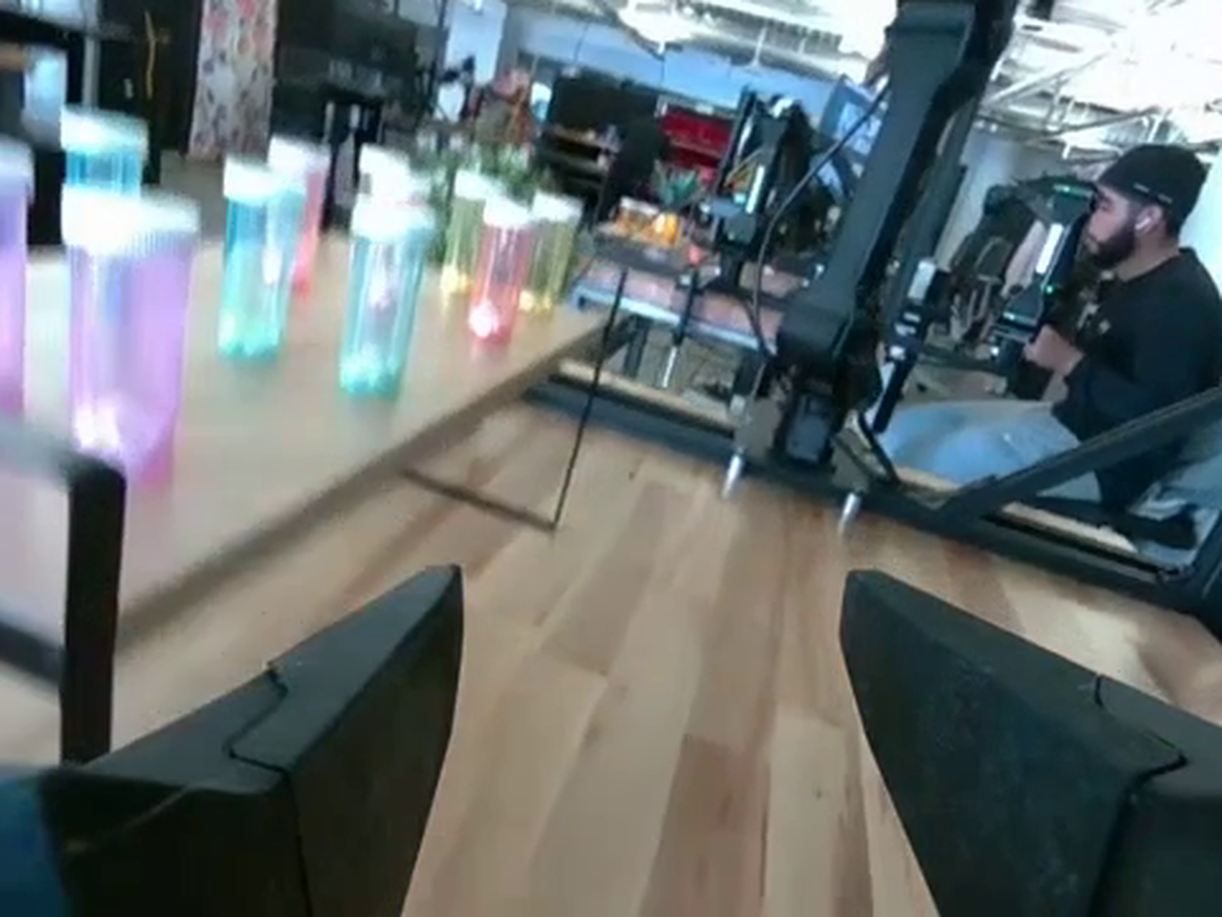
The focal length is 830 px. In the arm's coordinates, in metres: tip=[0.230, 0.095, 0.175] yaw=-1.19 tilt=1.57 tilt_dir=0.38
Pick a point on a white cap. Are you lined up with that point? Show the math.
White cap: at (115, 225)
Where the gripper would land if lowered straight down: below the image
Offset right in the image ≈ -0.116 m
Offset up in the image ≈ 0.079 m
Image right, in the arm's axes = (cos(yaw), sin(yaw)) = (cos(-1.19), sin(-1.19)) = (0.372, -0.928)
Image up, in the arm's axes = (-sin(yaw), cos(yaw)) = (0.928, 0.372)
Move = offset right · image right + offset up · image up = -0.116 · (0.372, -0.928) + 0.079 · (0.928, 0.372) = (0.030, 0.137) m
Target = tip + move = (0.230, 0.095) + (0.030, 0.137) = (0.260, 0.232) m
Distance to move = √(0.030² + 0.137²) = 0.140 m
Lined up (within 0.02 m)? 0.140 ≥ 0.02, so no
